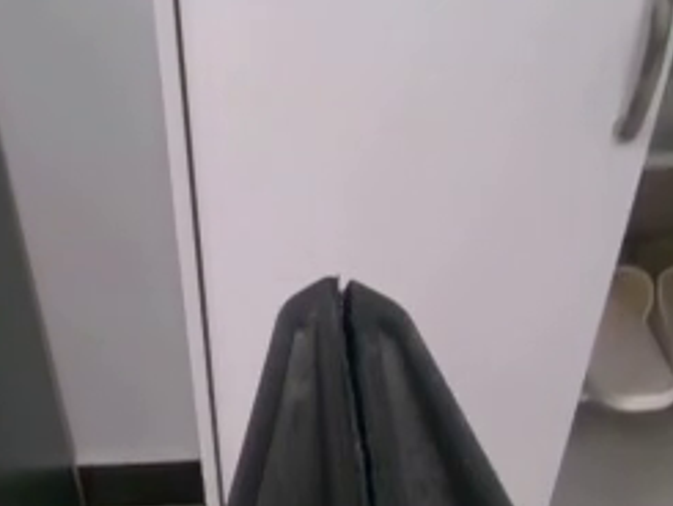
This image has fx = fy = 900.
1. Guess how far the surface at (89, 226) is from the lens.
[A] 68 inches [B] 31 inches
B
2. Which is closer to where the photo was taken from, the surface at (457, 180) or the surface at (185, 413)?
[A] the surface at (185, 413) [B] the surface at (457, 180)
B
3. What is the distance between the camera and the surface at (487, 331)?
[A] 21 inches [B] 44 inches
A
4. Checking: how far is the surface at (232, 218) from my camera right now?
[A] 39 inches [B] 19 inches [C] 5 inches [D] 9 inches
B
5. quick check: the surface at (306, 81) or the surface at (81, 471) closer to cam?
[A] the surface at (81, 471) [B] the surface at (306, 81)
B
6. How far apart are the surface at (487, 331) and the surface at (81, 471) in real space, point to point?
[A] 3 inches [B] 23 inches [C] 6 inches [D] 12 inches
B
